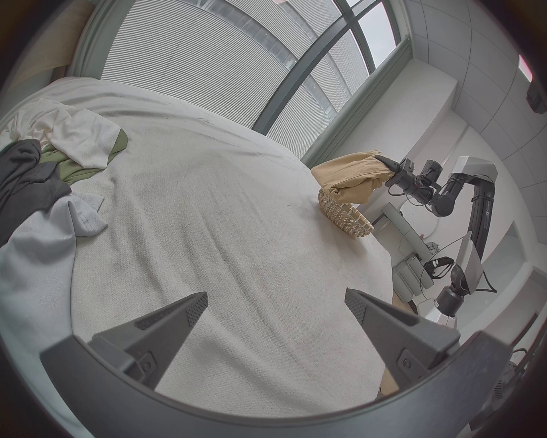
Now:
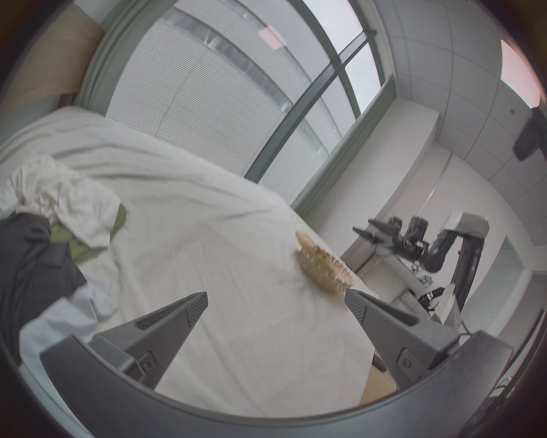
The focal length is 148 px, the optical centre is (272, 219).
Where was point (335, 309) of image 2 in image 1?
[356, 252]
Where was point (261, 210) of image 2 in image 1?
[271, 155]
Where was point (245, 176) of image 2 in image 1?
[251, 128]
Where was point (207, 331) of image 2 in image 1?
[224, 254]
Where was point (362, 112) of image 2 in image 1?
[375, 70]
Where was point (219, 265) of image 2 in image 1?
[235, 190]
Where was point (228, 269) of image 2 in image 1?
[245, 194]
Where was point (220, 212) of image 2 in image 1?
[231, 148]
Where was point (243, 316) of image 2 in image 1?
[266, 242]
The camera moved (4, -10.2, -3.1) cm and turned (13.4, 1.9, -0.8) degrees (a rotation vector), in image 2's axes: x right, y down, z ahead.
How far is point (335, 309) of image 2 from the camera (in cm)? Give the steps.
Match in image 1: (356, 252)
Lens distortion: too large to triangulate
Depth: about 45.9 cm
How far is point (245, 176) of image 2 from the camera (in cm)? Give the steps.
Match in image 1: (251, 128)
Lens distortion: too large to triangulate
Depth: about 149.3 cm
